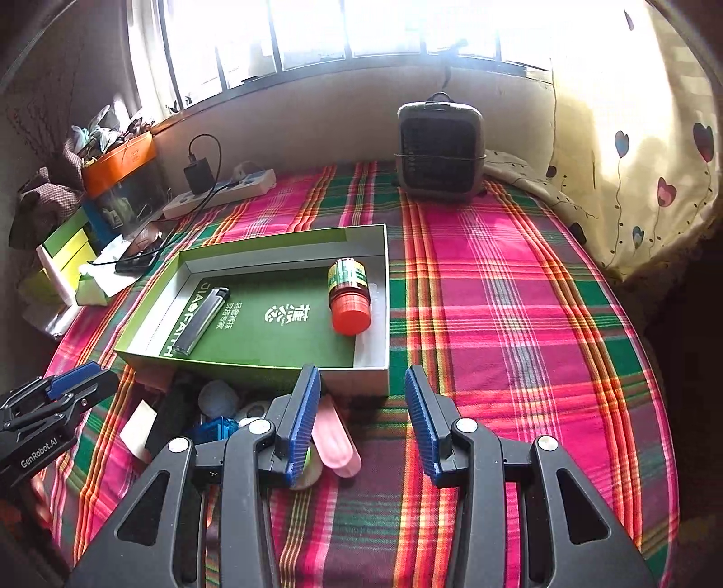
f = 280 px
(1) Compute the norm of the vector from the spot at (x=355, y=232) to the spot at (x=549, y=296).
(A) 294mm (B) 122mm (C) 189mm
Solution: C
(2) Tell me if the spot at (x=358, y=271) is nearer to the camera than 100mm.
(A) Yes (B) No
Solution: B
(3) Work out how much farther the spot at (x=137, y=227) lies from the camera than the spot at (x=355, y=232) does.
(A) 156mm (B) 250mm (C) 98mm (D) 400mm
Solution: B
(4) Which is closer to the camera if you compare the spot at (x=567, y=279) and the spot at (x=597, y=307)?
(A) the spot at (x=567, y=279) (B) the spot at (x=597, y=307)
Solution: B
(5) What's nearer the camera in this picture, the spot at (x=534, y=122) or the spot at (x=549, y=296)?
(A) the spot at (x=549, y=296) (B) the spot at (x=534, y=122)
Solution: A
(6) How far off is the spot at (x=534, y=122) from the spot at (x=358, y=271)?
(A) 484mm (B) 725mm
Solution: A
